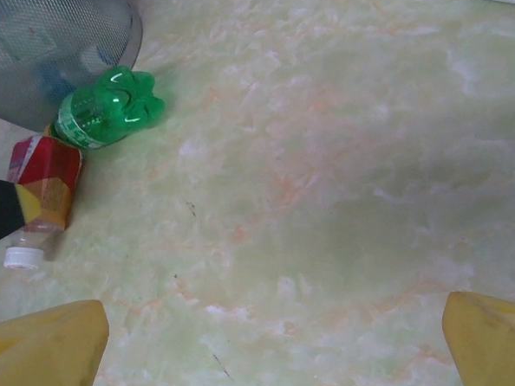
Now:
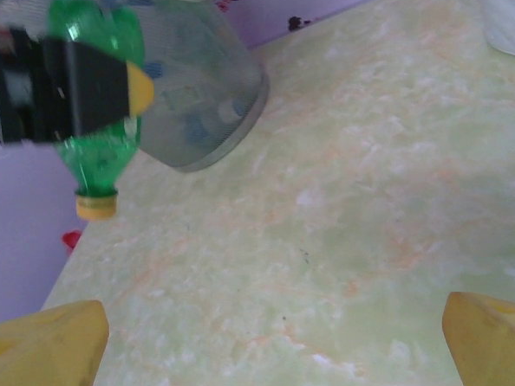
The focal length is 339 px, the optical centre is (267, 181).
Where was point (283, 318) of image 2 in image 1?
[175, 276]
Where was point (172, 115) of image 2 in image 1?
[18, 67]
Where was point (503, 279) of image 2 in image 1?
[372, 200]
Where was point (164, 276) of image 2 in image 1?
[44, 256]
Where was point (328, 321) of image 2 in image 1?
[218, 271]
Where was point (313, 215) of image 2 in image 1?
[197, 165]
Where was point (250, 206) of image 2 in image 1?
[131, 164]
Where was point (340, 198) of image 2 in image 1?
[222, 143]
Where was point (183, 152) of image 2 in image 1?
[46, 113]
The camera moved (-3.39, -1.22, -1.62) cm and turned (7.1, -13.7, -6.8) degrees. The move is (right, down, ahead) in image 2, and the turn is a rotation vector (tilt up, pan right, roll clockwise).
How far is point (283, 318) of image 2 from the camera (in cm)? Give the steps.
In image 1: (175, 276)
Lens distortion: small
With the camera's turn undone = (175, 276) rotated by (-7.1, 13.7, 6.8) degrees = (243, 311)
Disparity in x = 243 - 283 = -40 px
Pixels from centre = 243 - 267 = -24 px
Depth = (focal length · move right - pixels from centre · move ahead) / disparity = (339 · (-3.39) - (-24) · (-1.62)) / (-40) = (-1149.21 - 38.88) / (-40) = -1188.09 / (-40) = 29.7 cm
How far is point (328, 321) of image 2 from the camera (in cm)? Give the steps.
In image 1: (218, 271)
Lens distortion: small
With the camera's turn undone = (218, 271) rotated by (-7.1, 13.7, 6.8) degrees = (286, 315)
Disparity in x = 286 - 328 = -42 px
Pixels from centre = 286 - 267 = 19 px
Depth = (focal length · move right - pixels from centre · move ahead) / disparity = (339 · (-3.39) - 19 · (-1.62)) / (-42) = (-1149.21 - (-30.78)) / (-42) = -1118.43 / (-42) = 26.6 cm
